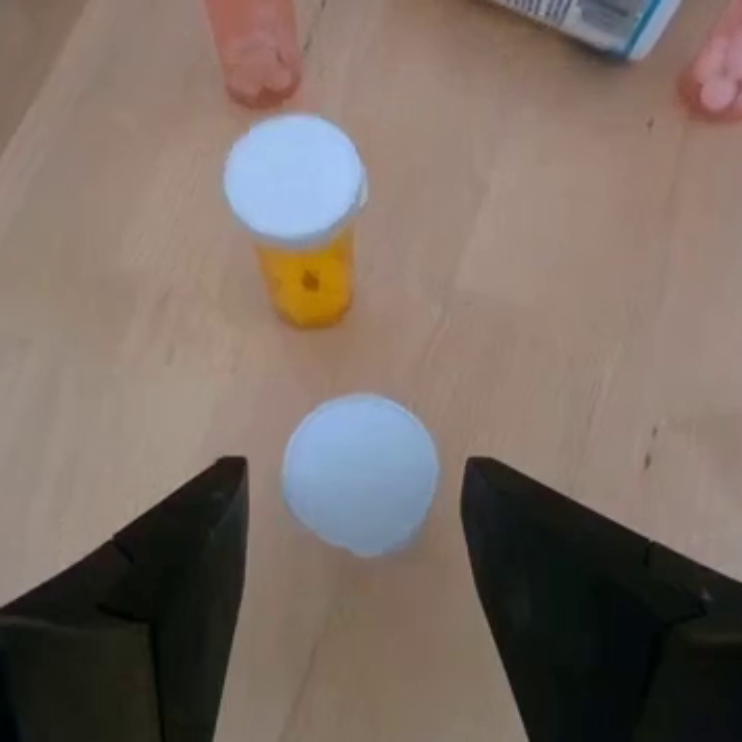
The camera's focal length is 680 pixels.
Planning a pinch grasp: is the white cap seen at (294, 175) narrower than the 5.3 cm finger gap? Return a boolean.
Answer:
true
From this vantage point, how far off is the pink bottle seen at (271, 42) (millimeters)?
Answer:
175 mm
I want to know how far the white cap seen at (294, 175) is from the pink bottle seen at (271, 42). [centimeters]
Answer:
7.2 cm
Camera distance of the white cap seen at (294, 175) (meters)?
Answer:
0.124 m
